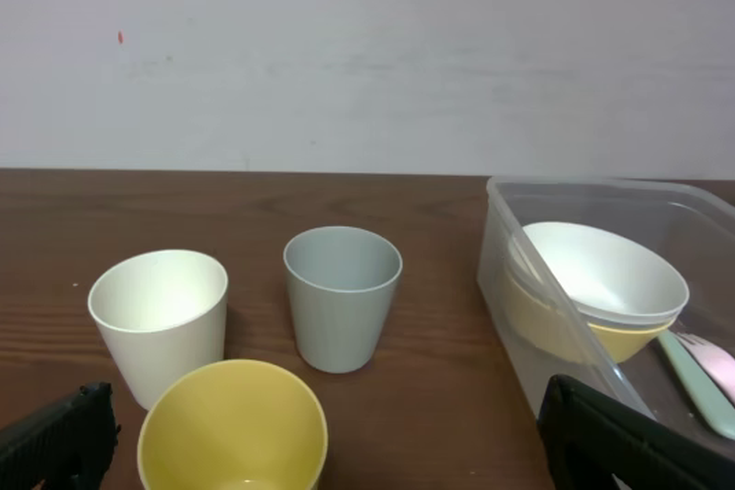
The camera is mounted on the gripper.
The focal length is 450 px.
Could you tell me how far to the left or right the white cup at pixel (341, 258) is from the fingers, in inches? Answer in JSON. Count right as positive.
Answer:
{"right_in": 0.6}
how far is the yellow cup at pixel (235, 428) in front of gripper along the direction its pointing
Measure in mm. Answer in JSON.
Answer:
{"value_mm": 92}
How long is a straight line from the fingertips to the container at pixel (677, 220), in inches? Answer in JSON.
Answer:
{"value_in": 15.8}
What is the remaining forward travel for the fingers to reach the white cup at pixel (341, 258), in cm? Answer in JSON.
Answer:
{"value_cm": 21.8}
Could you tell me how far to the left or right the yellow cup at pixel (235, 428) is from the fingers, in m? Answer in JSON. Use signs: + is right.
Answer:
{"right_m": -0.042}
